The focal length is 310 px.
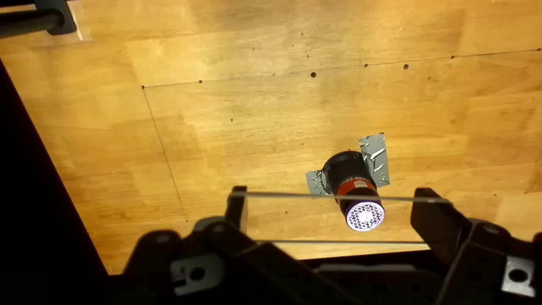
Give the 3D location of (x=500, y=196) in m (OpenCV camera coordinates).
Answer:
(0.497, 0.092, 0.674)

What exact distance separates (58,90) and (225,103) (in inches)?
11.74

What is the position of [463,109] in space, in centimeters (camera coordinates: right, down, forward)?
(35.3, -8.3, 57.4)

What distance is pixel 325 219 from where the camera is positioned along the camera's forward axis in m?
0.698

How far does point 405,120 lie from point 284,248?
1.286 feet

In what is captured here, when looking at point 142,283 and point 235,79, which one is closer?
point 142,283

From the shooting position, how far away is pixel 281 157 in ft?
2.033

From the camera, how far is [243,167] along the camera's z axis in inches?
24.85

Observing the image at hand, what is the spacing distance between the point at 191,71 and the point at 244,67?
0.092 metres

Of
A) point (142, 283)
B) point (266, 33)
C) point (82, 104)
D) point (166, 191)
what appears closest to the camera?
point (142, 283)

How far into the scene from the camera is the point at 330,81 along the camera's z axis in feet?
1.791

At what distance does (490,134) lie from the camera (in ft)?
1.970

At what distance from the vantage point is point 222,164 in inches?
24.71

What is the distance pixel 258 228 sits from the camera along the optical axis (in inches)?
27.82

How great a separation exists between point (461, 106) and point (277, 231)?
450 mm

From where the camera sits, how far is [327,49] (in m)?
0.520

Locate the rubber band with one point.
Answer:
[292,195]

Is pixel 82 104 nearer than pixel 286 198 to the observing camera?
Yes
